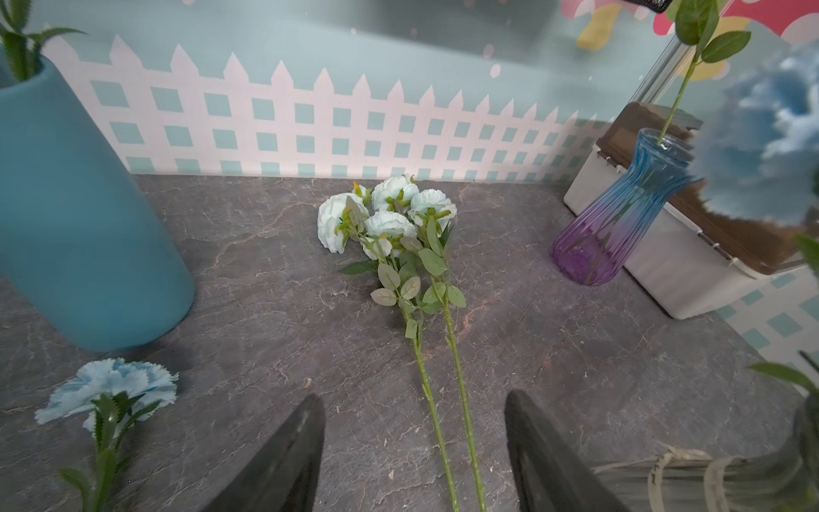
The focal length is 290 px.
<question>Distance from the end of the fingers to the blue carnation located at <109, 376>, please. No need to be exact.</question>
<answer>Distance is 0.25 meters.</answer>
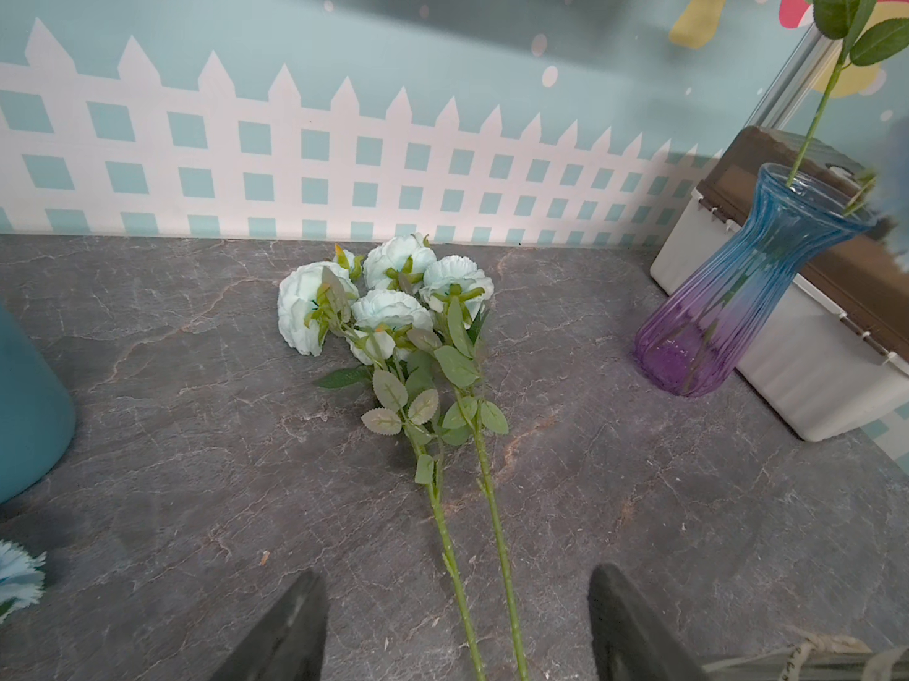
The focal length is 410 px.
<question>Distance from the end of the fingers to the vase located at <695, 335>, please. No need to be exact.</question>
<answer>Distance is 0.44 meters.</answer>
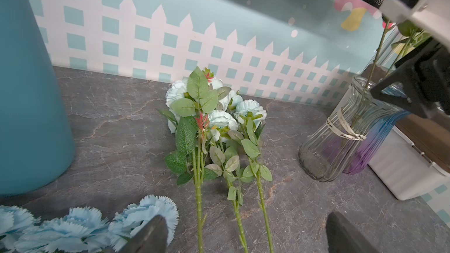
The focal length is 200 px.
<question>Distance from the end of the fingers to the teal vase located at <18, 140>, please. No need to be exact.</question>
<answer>Distance is 0.25 meters.</answer>
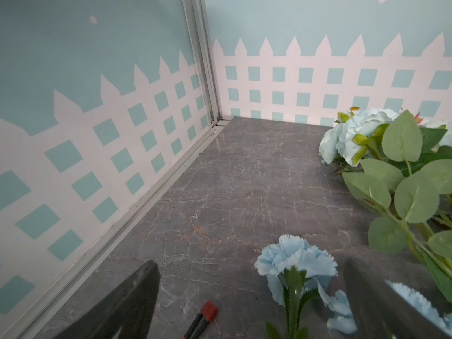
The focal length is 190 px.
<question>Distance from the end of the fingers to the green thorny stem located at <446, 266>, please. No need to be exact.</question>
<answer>Distance is 0.16 meters.</answer>
